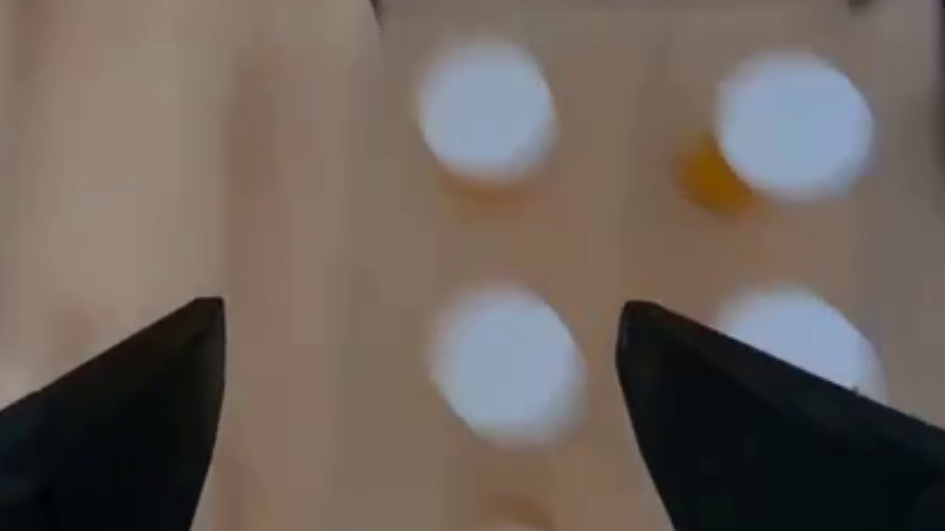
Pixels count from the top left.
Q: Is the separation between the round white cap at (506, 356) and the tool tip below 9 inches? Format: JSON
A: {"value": true}
